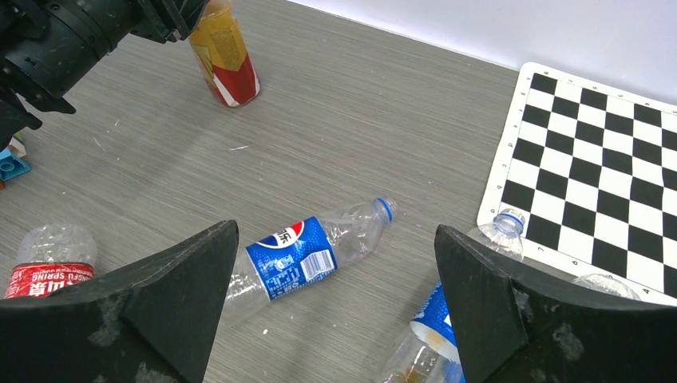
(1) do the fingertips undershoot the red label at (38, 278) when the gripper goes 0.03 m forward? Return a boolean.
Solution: true
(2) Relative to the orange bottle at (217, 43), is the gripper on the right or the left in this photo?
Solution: right
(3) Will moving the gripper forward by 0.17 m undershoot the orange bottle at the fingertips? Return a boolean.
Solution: true
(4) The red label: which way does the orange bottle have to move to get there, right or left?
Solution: left
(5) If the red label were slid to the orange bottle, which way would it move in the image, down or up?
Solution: up
